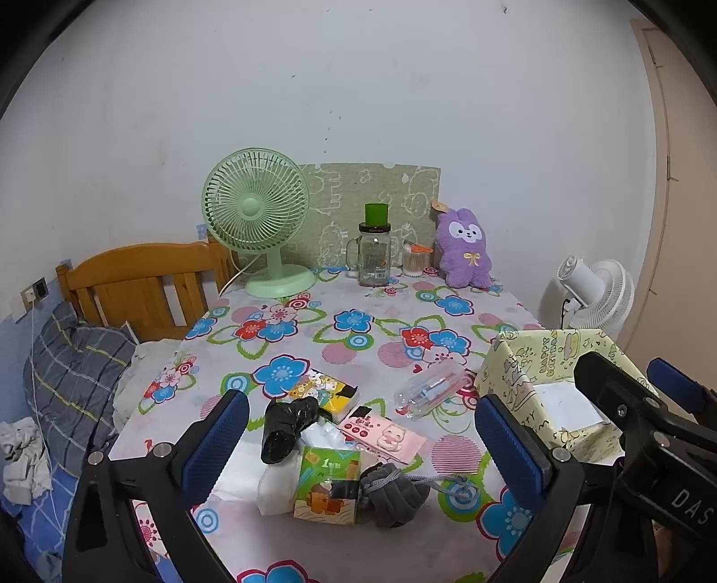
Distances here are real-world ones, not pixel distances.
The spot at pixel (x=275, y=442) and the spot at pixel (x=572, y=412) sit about 36.5 centimeters from each other.
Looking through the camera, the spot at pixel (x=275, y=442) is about 21.5 centimeters away.
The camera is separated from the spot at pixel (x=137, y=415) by 27.3 centimeters.
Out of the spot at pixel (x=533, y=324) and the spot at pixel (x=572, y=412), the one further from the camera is the spot at pixel (x=533, y=324).
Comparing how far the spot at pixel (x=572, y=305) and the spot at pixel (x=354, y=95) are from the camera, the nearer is the spot at pixel (x=354, y=95).
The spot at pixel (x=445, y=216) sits 66.2 centimeters from the camera.
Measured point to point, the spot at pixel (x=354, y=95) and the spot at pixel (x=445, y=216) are 40.1 centimeters apart.
